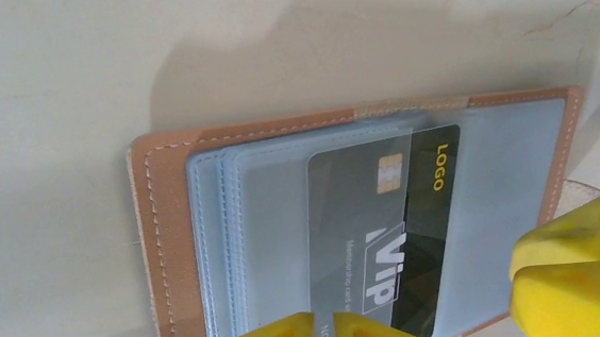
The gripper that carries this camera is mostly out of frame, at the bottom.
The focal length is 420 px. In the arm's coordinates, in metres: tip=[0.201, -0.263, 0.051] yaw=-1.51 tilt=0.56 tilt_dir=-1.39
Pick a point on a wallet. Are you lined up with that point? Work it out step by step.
Wallet: pixel (242, 204)
Where the gripper would land: (274, 278)
Error right in the picture ≈ -0.007 m
Error up in the picture ≈ 0.024 m
Picture right, in the arm's axes = (cos(yaw), sin(yaw)) = (cos(-1.51), sin(-1.51)) = (0.061, -0.998)
Picture up, in the arm's axes = (-sin(yaw), cos(yaw)) = (0.998, 0.061)
Move = error right * picture right + error up * picture up = -0.007 * (0.061, -0.998) + 0.024 * (0.998, 0.061) = (0.024, 0.008) m
Goal = tip + move = (0.201, -0.263) + (0.024, 0.008) = (0.225, -0.255) m
Length of the move = sqrt(0.024^2 + 0.008^2) = 0.025 m
Lined up (within 0.02 m)? 0.025 >= 0.02, so no
